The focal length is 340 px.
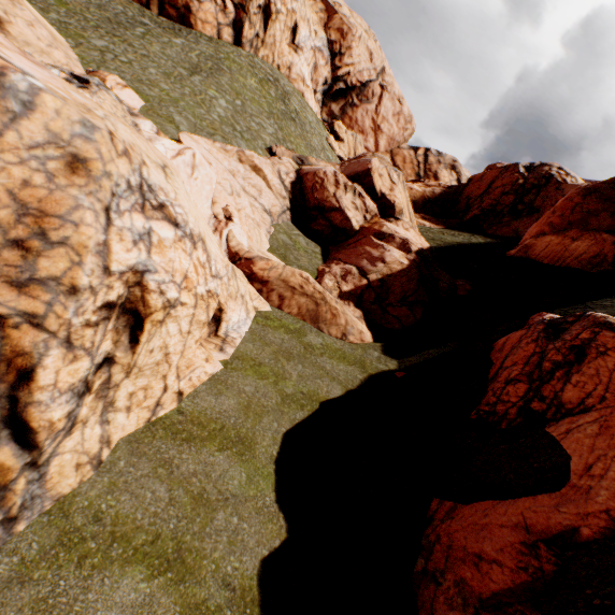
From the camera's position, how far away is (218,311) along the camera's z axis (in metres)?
12.0

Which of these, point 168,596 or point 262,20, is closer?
point 168,596

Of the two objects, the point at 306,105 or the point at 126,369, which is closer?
the point at 126,369

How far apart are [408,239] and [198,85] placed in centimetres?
2104

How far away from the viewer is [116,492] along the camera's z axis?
7786 millimetres

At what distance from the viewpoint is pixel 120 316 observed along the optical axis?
7.43 m

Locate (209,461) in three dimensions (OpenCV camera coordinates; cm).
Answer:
(-257, 403, 911)

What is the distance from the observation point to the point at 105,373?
757 centimetres

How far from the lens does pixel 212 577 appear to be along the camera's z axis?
7266mm

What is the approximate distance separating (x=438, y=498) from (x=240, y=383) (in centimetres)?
686

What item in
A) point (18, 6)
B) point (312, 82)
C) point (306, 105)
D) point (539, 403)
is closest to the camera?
point (539, 403)

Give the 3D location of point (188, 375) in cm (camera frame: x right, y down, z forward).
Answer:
(-354, 203, 1037)

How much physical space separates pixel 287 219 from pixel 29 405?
20115 millimetres

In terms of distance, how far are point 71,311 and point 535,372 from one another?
12.3 metres

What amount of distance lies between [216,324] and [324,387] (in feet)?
15.2

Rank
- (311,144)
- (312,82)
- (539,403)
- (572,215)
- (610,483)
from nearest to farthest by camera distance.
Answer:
(610,483) < (539,403) < (572,215) < (311,144) < (312,82)

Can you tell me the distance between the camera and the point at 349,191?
990 inches

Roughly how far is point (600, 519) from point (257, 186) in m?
22.0

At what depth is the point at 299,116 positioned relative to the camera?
133ft

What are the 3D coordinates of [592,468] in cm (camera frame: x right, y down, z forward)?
(664, 373, 786)

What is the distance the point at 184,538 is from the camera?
7.61 m

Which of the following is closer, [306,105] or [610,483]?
[610,483]

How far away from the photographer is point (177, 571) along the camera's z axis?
23.4 ft
